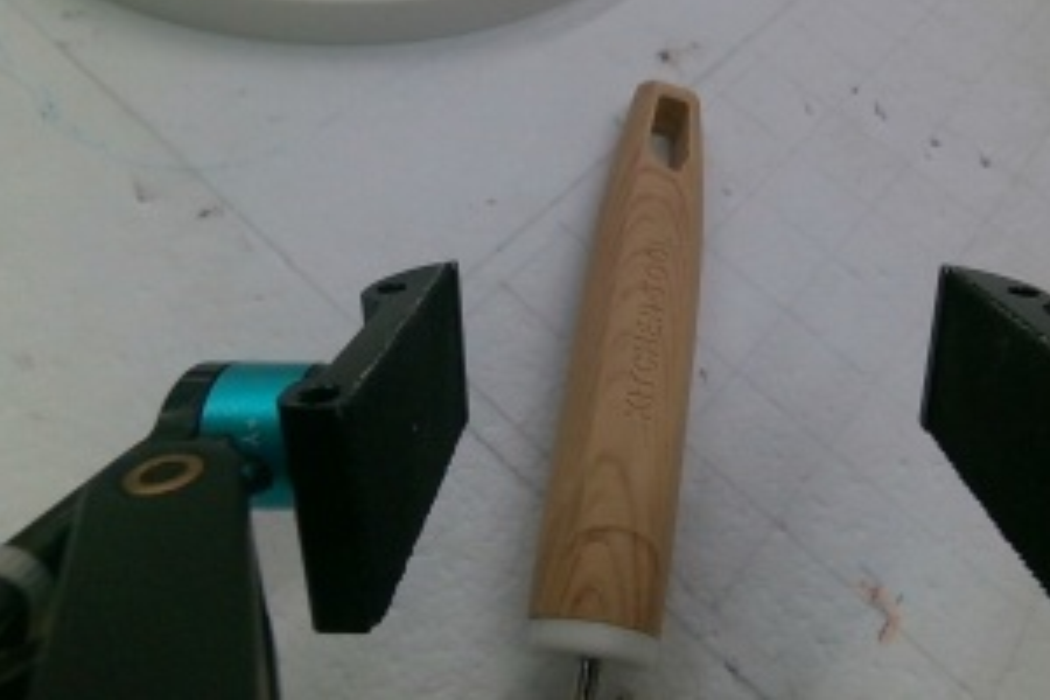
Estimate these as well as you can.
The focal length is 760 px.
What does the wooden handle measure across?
21 millimeters
